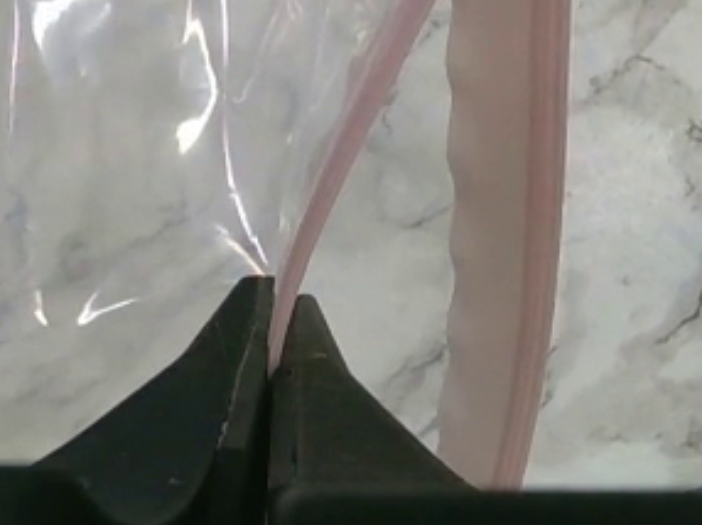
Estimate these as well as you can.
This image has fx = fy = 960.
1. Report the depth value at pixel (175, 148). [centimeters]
33.3 cm.
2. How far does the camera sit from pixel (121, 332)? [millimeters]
340 mm.
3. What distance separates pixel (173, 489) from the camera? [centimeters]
7.5 cm.
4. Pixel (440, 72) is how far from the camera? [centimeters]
34.2 cm.
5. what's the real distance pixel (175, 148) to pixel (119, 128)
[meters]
0.021 m.
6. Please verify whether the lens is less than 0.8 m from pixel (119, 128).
Yes.
